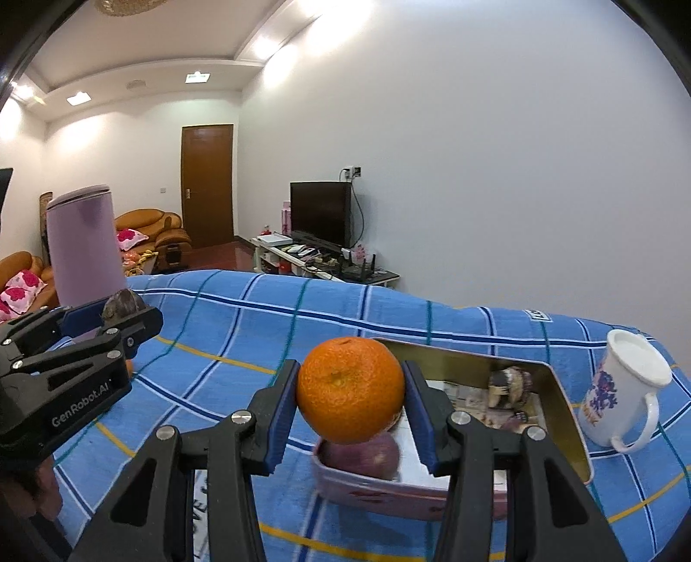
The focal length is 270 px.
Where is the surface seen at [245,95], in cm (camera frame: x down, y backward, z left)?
(-323.6, -308.4, 165.3)

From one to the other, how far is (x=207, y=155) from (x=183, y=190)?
0.688m

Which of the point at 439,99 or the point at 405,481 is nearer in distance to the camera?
the point at 405,481

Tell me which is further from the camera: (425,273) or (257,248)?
(257,248)

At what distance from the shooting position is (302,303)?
32.1 centimetres

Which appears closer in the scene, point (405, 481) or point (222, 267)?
point (405, 481)

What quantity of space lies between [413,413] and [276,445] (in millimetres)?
50

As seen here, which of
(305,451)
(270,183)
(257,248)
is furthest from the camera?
(270,183)

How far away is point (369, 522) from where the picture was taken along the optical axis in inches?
5.09

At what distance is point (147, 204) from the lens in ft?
9.949

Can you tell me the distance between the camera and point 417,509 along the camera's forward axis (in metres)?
0.125

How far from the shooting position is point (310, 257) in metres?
1.792

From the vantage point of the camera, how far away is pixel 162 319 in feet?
0.460

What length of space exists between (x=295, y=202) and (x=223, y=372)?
6.833 ft

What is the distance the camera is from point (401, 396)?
0.330 feet

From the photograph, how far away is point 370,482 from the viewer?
0.123 m

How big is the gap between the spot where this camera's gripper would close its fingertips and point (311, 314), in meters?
0.189

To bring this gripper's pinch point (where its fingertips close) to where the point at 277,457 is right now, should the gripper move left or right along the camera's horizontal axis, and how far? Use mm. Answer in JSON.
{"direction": "left", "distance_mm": 24}

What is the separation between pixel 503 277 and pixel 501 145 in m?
0.625

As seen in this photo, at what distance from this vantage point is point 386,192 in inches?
60.62

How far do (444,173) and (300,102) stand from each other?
1756 mm

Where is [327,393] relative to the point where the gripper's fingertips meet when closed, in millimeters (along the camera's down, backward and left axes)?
(-1, 35, 9)

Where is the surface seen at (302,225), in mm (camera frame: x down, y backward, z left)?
(-603, -2108, 382)

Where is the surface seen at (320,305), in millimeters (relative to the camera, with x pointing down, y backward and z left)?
(9, -317, 34)

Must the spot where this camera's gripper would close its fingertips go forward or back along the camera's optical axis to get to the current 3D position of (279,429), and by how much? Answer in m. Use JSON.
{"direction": "back", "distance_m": 0.050}

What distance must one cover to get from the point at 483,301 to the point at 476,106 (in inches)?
39.15

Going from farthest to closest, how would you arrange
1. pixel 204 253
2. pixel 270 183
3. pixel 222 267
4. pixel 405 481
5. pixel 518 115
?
pixel 204 253 → pixel 222 267 → pixel 270 183 → pixel 518 115 → pixel 405 481
